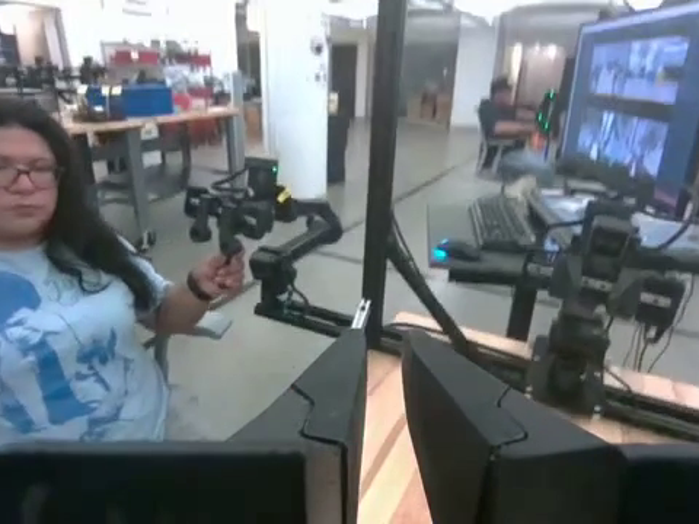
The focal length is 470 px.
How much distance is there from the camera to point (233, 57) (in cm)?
444.3

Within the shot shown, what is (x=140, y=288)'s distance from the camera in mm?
827

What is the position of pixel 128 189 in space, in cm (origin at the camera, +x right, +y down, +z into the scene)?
(-167.1, -54.6, 354.3)

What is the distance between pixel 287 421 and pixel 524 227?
1441mm

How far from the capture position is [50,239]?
0.73 m

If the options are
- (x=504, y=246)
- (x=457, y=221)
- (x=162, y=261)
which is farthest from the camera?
(x=162, y=261)

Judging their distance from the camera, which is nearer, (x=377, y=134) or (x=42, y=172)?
(x=42, y=172)

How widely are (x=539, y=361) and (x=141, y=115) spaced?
319.8 cm

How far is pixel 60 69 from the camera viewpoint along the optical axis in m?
3.44

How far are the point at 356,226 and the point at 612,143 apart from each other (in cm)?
298.1

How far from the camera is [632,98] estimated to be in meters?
1.14

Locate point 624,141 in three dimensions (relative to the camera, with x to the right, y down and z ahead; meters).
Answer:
(0.674, -0.295, 1.172)

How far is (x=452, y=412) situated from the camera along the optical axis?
0.07 m

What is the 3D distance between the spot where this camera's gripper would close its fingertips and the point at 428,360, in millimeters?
23

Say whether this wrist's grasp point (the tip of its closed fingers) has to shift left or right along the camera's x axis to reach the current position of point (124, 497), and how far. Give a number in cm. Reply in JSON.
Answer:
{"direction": "left", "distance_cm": 2.6}

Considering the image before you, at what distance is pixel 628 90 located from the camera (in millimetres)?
1165

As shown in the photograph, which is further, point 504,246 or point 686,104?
point 504,246

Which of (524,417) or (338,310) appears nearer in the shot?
(524,417)

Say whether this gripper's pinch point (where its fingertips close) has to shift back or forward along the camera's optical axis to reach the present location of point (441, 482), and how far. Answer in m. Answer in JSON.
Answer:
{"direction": "back", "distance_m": 0.031}

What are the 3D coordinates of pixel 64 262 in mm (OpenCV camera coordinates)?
(-449, 1, 732)

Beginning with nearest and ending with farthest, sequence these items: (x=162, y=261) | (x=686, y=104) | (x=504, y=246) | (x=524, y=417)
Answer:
(x=524, y=417)
(x=686, y=104)
(x=504, y=246)
(x=162, y=261)

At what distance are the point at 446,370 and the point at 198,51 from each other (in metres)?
4.93

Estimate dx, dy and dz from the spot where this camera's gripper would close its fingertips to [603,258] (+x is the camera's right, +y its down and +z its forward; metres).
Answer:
(0.320, -0.024, 0.507)

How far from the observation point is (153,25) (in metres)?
4.22

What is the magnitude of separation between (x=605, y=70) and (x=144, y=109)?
9.557 feet

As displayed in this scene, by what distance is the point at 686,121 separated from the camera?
0.95m

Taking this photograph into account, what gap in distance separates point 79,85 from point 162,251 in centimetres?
133.6
